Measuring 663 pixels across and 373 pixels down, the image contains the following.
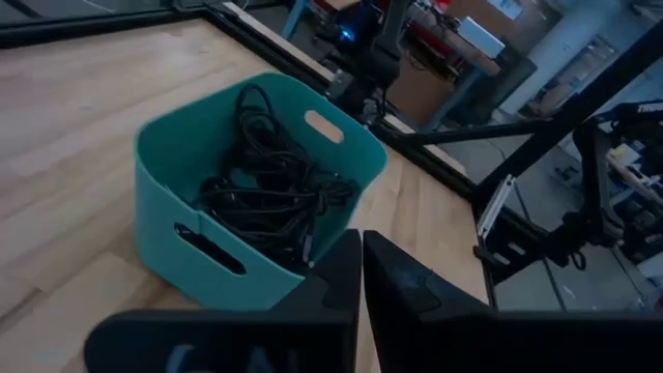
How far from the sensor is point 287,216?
355 millimetres

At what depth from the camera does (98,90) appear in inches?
16.21

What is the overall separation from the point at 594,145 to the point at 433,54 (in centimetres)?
190.0

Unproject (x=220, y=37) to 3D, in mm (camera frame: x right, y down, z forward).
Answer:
(-237, -317, 696)

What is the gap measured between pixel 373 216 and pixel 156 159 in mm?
345

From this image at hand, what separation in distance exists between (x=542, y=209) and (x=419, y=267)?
437.0cm

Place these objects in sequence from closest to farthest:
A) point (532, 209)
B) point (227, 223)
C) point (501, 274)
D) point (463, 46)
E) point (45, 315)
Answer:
point (45, 315) → point (227, 223) → point (501, 274) → point (463, 46) → point (532, 209)

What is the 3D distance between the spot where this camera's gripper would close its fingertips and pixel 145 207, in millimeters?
190

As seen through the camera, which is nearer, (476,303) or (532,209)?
(476,303)

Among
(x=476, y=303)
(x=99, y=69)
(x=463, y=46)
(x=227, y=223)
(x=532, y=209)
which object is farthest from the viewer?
(x=532, y=209)

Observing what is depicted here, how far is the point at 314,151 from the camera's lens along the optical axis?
47.5 cm

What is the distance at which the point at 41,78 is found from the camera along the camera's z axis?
0.377 meters

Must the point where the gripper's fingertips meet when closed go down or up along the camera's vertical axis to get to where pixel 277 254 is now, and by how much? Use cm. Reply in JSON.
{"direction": "down", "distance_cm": 4.4}

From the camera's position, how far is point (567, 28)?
4036mm

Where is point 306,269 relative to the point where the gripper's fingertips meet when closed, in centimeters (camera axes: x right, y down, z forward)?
(-3.9, 6.5, 24.4)

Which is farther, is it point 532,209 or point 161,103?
point 532,209

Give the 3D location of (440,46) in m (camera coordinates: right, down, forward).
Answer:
(0.758, -1.016, 2.356)

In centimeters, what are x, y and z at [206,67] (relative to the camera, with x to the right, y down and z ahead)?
(-22.1, -21.3, 58.2)

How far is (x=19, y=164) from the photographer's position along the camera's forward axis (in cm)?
29.9

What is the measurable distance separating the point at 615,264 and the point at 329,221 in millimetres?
5390

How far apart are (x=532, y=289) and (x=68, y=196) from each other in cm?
305.7

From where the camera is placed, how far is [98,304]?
258mm

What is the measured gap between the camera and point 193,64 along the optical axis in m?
0.567

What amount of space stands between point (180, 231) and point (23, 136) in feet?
0.732

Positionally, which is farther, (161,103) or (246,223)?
(161,103)

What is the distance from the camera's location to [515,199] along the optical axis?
356.3 cm

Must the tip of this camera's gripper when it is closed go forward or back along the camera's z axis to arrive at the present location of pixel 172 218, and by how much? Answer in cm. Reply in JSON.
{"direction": "forward", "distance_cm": 11.9}
